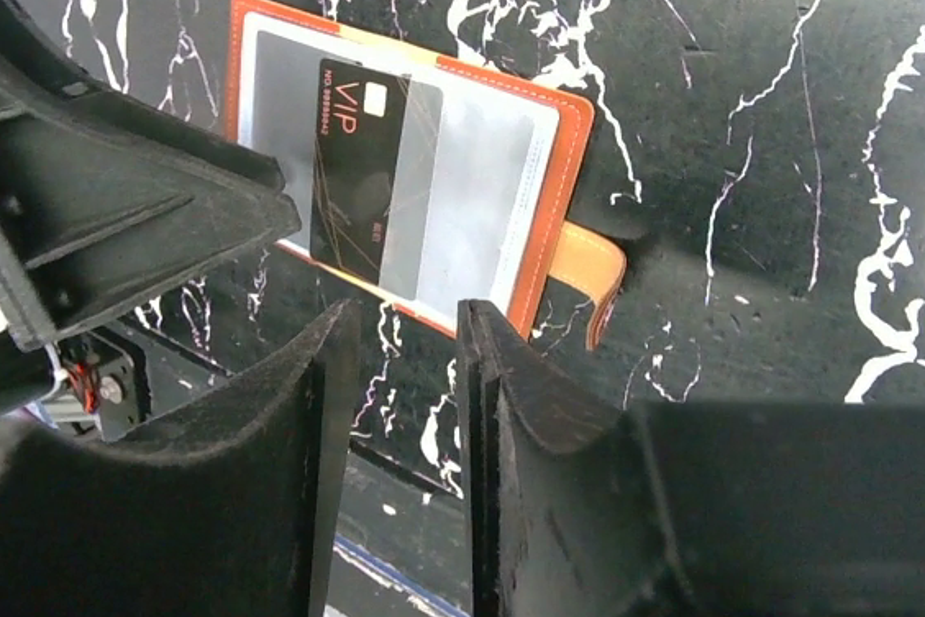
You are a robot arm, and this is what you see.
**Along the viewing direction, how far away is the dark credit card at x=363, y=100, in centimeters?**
The camera is 23.9 centimeters from the dark credit card at x=363, y=100.

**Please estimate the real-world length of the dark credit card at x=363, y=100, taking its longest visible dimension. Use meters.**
Approximately 0.083 meters.

